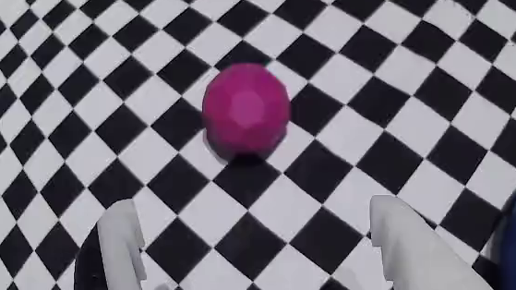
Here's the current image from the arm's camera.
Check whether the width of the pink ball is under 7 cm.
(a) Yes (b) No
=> a
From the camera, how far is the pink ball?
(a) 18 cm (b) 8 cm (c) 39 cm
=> a
